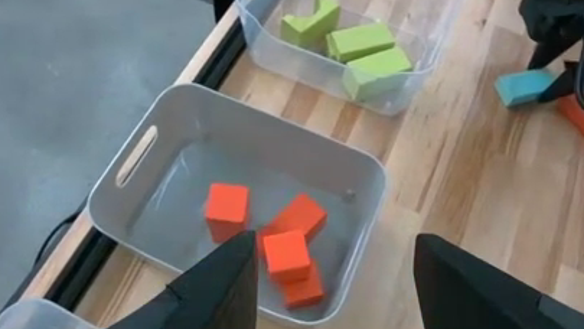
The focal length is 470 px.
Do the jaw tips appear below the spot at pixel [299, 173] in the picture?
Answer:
Yes.
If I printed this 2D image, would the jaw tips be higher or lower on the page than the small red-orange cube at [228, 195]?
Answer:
The jaw tips are lower in the 2D image.
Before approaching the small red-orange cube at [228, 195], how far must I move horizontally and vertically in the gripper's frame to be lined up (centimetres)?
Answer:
Aligning the claw with the small red-orange cube at [228, 195] in gripper coordinates takes 7.1 cm left and 8.0 cm down.
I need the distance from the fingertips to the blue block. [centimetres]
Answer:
approx 44.0 cm
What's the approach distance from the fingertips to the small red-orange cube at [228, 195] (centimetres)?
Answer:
Roughly 23.4 cm.
